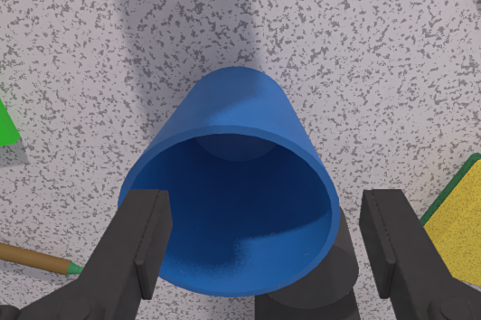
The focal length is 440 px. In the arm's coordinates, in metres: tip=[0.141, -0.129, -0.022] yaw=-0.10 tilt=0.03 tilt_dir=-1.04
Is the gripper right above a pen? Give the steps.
Pen: pixel (28, 258)
Where the gripper would land: (263, 133)
Error right in the picture ≈ -0.145 m
Error up in the picture ≈ -0.129 m
Picture right, in the arm's axes = (cos(yaw), sin(yaw)) = (cos(-0.10), sin(-0.10)) = (0.995, -0.100)
Picture up, in the arm's axes = (-sin(yaw), cos(yaw)) = (0.100, 0.995)
Move = error right · picture right + error up · picture up = -0.145 · (0.995, -0.100) + (-0.129) · (0.100, 0.995) = (-0.157, -0.114) m
Target = tip + move = (0.141, -0.129) + (-0.157, -0.114) = (-0.016, -0.243) m
Distance to move = √((-0.157)² + (-0.114)²) = 0.194 m
Lined up (within 0.02 m)? 0.194 ≥ 0.02, so no
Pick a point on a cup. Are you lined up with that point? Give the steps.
Cup: pixel (239, 188)
Where the gripper would land: (263, 133)
Error right in the picture ≈ -0.013 m
Error up in the picture ≈ -0.066 m
Picture right, in the arm's axes = (cos(yaw), sin(yaw)) = (cos(-0.10), sin(-0.10)) = (0.995, -0.100)
Picture up, in the arm's axes = (-sin(yaw), cos(yaw)) = (0.100, 0.995)
Move = error right · picture right + error up · picture up = -0.013 · (0.995, -0.100) + (-0.066) · (0.100, 0.995) = (-0.020, -0.064) m
Target = tip + move = (0.141, -0.129) + (-0.020, -0.064) = (0.121, -0.193) m
Distance to move = √((-0.020)² + (-0.064)²) = 0.067 m
Lined up (within 0.02 m)? 0.067 ≥ 0.02, so no
